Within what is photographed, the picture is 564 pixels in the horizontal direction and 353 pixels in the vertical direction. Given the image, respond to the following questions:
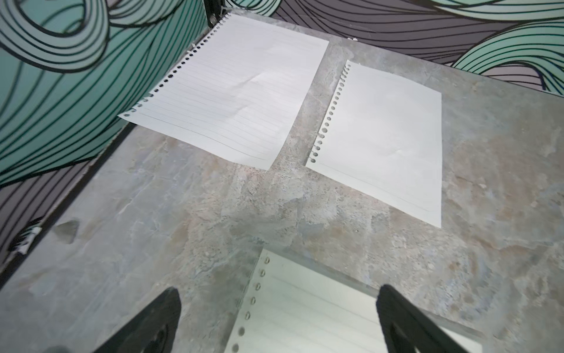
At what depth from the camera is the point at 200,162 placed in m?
0.207

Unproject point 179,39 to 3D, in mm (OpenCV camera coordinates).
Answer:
(-166, -219, 332)

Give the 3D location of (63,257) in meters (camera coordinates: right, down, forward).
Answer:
(-0.178, 0.060, 0.162)

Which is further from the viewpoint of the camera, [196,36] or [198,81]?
[196,36]

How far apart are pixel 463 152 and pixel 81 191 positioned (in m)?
0.414

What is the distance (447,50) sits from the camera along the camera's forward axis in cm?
33.2

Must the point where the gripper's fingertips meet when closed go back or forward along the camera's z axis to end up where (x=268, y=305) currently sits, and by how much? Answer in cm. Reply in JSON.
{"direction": "forward", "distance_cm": 5.8}

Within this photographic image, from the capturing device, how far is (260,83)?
0.270m

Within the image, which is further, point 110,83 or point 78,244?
point 110,83

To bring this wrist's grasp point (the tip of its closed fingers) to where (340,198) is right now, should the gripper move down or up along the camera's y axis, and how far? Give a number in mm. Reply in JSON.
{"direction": "up", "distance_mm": 32}

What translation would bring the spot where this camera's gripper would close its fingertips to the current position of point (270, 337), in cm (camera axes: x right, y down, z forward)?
(-0.6, 5.7, 4.8)

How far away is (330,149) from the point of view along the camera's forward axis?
8.84 inches

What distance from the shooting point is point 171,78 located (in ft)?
0.861

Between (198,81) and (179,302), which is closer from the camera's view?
(179,302)

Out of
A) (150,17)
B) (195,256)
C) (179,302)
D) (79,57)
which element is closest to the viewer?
(179,302)

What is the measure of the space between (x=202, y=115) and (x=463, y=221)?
11.73 inches

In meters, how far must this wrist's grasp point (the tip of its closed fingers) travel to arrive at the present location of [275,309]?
0.071

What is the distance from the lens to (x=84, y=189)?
0.188 m

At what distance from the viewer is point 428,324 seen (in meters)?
0.068

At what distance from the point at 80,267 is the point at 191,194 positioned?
0.322 feet

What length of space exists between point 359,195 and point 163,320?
7.13 inches

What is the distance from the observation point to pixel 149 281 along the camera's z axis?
157 mm

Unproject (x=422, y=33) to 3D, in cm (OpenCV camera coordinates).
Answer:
(23.7, -22.5, 32.6)

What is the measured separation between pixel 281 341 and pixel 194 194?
0.137 metres

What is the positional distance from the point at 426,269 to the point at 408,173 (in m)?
0.092

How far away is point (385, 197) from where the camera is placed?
20.2cm

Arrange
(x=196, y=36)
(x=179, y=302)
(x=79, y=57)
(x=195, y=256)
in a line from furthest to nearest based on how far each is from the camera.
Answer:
(x=196, y=36)
(x=79, y=57)
(x=195, y=256)
(x=179, y=302)
